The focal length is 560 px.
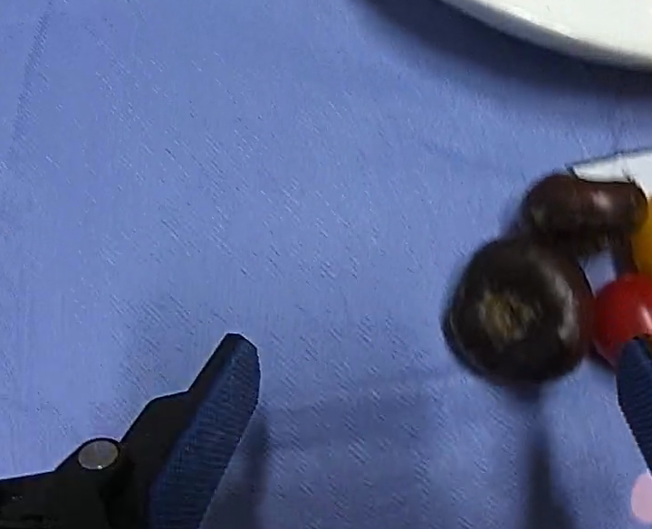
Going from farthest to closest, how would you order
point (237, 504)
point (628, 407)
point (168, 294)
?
point (168, 294) > point (237, 504) > point (628, 407)

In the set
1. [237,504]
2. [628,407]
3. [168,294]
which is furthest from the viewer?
[168,294]

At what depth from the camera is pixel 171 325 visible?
7.06 inches

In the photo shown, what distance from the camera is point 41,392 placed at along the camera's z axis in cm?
17.5

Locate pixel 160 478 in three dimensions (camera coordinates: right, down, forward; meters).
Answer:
(-0.027, 0.034, 0.081)

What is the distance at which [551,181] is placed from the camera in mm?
150

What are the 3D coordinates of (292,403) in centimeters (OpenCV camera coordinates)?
(-1.1, 4.3, 16.9)

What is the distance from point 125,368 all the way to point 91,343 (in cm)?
1.6

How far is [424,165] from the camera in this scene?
0.618 feet

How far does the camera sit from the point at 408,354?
17.0 centimetres

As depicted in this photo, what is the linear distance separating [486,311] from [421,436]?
44 millimetres

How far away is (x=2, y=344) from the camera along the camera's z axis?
18.1 cm

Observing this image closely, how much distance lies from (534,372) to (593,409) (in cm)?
3.3

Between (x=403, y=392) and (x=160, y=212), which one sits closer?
(x=403, y=392)

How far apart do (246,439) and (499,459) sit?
0.08m

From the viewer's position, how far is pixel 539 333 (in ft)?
0.47

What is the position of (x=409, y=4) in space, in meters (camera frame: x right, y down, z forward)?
(0.032, -0.108, 0.210)

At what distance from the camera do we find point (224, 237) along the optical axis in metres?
0.19

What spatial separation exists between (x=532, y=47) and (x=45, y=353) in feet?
0.72

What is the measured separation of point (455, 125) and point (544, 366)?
0.09m

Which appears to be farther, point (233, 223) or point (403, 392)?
point (233, 223)

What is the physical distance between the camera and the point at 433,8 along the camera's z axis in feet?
0.68
